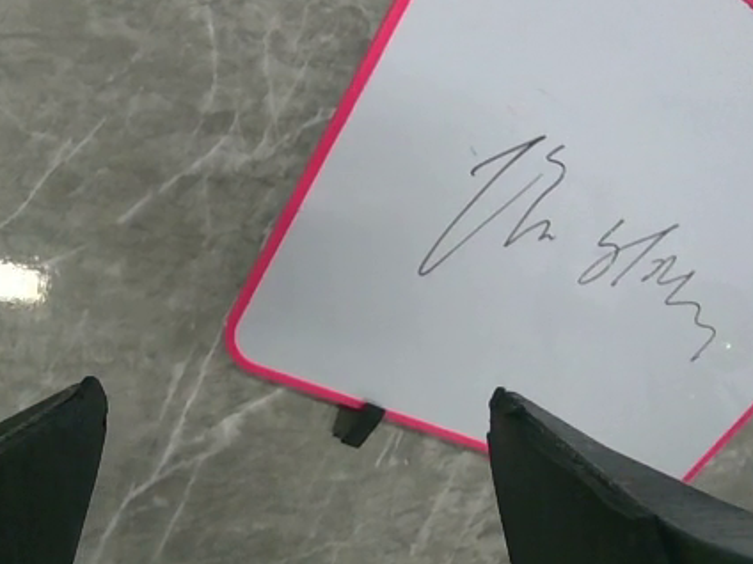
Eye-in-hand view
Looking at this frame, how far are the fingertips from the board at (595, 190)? 10.5 in
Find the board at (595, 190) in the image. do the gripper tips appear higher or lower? lower
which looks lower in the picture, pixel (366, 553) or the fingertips pixel (366, 553)
